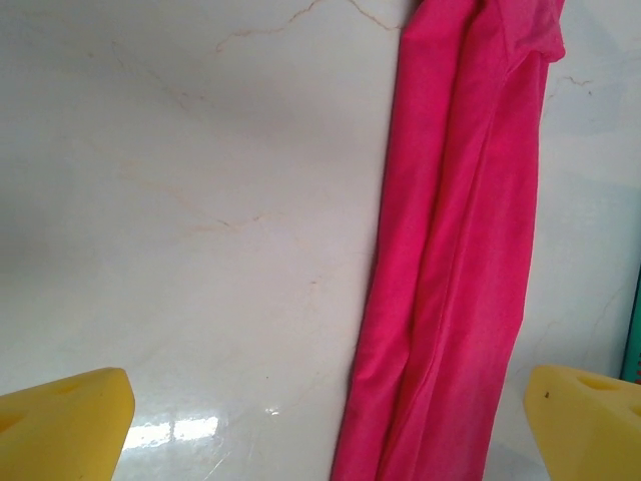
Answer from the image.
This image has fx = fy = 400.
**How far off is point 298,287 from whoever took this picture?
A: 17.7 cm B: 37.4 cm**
A: 17.7 cm

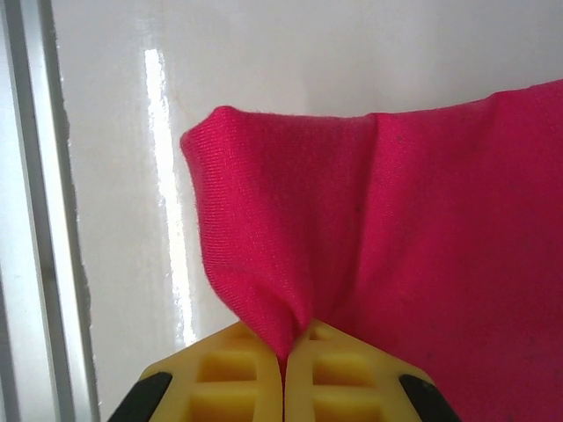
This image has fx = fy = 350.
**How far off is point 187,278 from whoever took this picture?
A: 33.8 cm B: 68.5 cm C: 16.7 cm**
C: 16.7 cm

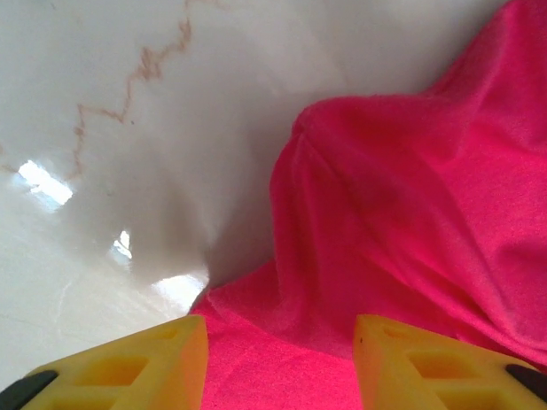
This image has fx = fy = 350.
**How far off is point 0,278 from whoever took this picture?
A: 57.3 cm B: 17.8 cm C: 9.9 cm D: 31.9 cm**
C: 9.9 cm

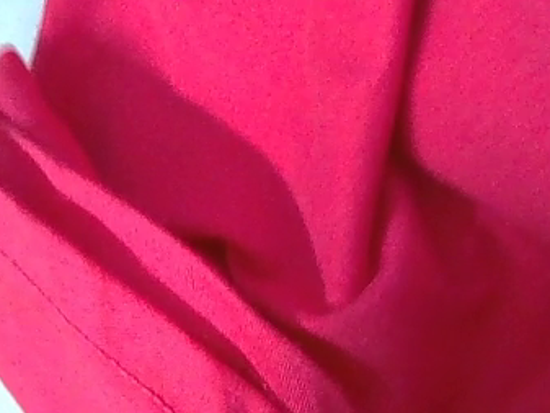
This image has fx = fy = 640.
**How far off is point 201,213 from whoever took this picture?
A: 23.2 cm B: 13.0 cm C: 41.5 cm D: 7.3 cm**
B: 13.0 cm

